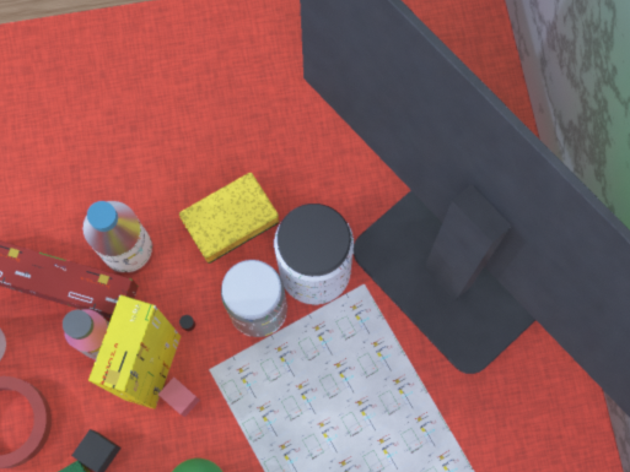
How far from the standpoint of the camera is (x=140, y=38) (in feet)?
4.209

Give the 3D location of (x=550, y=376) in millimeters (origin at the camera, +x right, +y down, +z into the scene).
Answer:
(281, 168, 1164)

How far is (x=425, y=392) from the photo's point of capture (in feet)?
3.806

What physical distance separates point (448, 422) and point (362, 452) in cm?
10.7

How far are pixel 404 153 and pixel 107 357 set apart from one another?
365 millimetres

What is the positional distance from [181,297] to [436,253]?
1.029 ft

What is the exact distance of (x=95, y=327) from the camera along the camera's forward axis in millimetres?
1083

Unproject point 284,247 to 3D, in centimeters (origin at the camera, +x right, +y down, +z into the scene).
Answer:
(-3.2, 1.2, 105.3)

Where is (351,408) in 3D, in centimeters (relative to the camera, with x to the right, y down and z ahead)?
(4.3, 20.3, 115.6)

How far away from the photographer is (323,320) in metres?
1.184

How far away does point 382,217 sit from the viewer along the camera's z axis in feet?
3.962

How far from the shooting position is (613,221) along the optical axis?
751 millimetres

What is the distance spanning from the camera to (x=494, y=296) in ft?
3.873

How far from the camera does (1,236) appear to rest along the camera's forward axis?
47.86 inches

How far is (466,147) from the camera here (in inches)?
34.85
